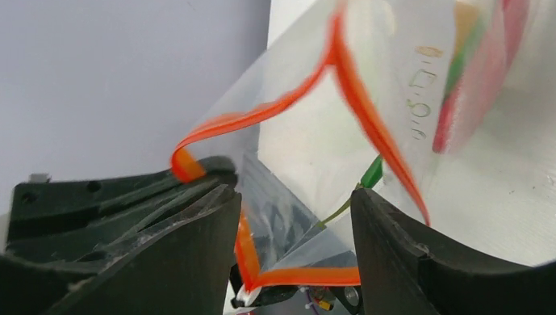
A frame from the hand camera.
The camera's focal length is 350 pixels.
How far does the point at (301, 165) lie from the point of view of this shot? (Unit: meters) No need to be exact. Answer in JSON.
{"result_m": 0.57}

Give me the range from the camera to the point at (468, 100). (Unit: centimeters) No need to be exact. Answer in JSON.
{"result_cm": 29}

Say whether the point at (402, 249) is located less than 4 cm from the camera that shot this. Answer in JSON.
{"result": false}

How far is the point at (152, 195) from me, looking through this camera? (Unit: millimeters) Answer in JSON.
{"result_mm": 197}

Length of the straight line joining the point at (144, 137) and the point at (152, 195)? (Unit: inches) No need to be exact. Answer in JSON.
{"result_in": 18}

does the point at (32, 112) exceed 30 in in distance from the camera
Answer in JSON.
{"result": false}

